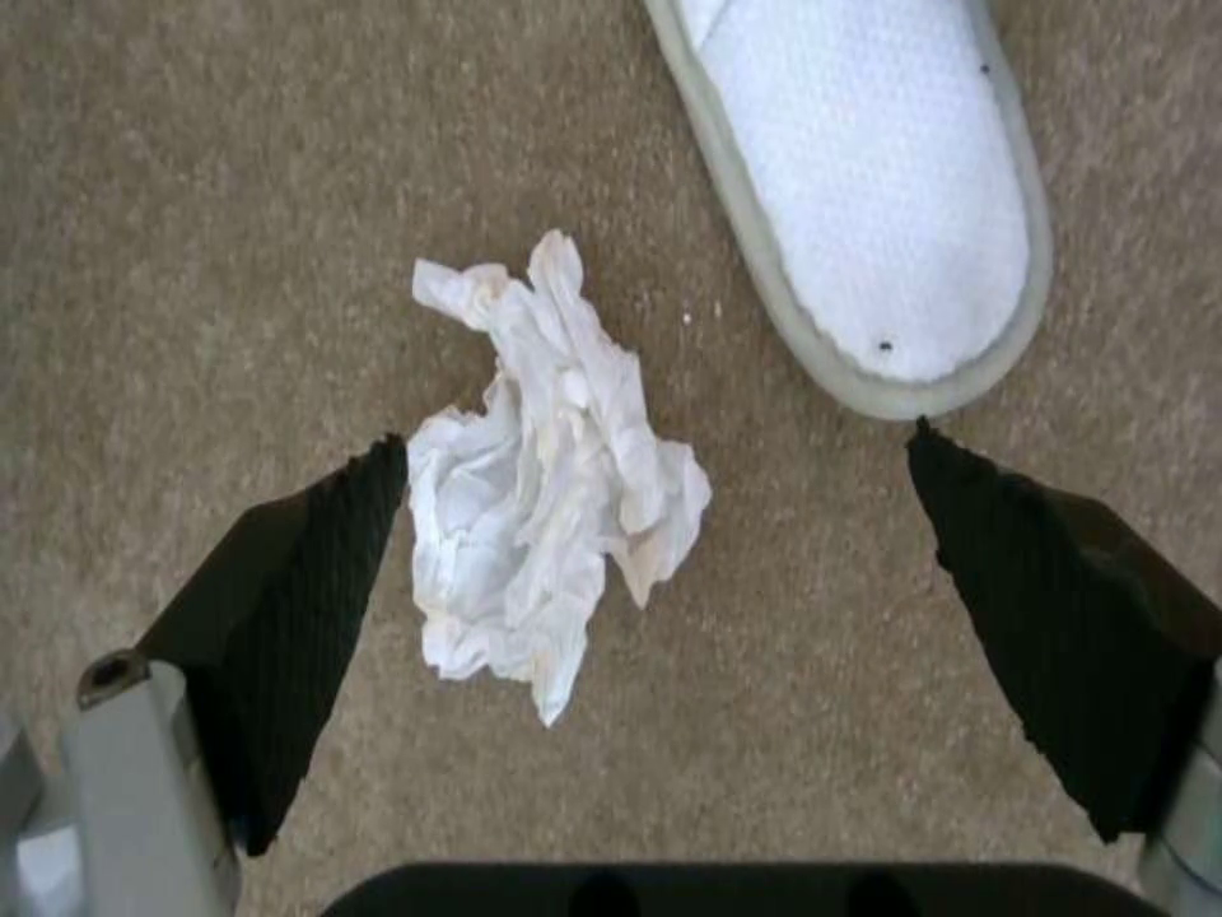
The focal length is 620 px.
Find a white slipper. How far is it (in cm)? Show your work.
Position in the image: (880, 190)
Endpoints: (734, 230), (1023, 117)
Size in pixels = sqrt((1023 - 734)^2 + (230 - 117)^2) = 310 px
Real size ≈ 9.1 cm
Depth = focal length * real size / size in pixels = 620 * 9.1 / 310 = 18.2 cm
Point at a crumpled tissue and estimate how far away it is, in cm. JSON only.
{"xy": [547, 476], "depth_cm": 17.6}
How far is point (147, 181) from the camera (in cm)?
19.0
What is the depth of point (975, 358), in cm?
18.1
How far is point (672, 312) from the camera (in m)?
0.19
